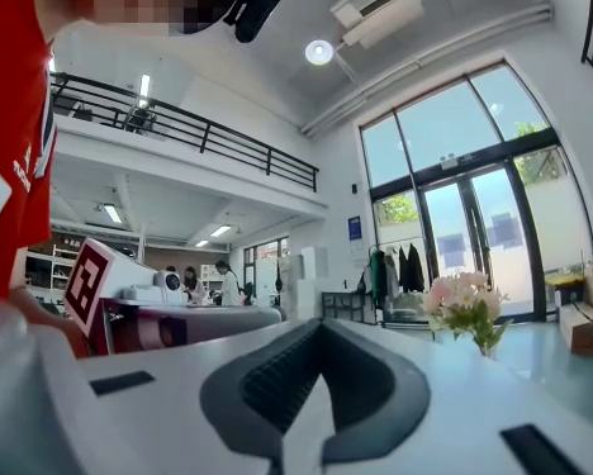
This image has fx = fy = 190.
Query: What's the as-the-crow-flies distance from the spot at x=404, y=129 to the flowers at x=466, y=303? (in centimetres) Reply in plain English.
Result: The real-world distance between the spot at x=404, y=129 and the flowers at x=466, y=303 is approximately 391.0 centimetres.
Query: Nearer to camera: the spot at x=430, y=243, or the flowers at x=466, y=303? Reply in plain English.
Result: Comparing the spot at x=430, y=243 and the flowers at x=466, y=303, the smaller distance from the camera belongs to the flowers at x=466, y=303.
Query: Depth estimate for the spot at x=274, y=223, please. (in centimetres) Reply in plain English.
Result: The distance between the lens and the spot at x=274, y=223 is 523.8 centimetres.
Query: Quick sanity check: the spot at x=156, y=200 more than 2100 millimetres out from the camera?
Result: yes
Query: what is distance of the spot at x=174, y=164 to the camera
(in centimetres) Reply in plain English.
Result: The z-distance from the camera to the spot at x=174, y=164 is 251.3 centimetres.
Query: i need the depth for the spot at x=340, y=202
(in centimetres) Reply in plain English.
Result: The estimated depth of the spot at x=340, y=202 from the camera is 374.8 centimetres.
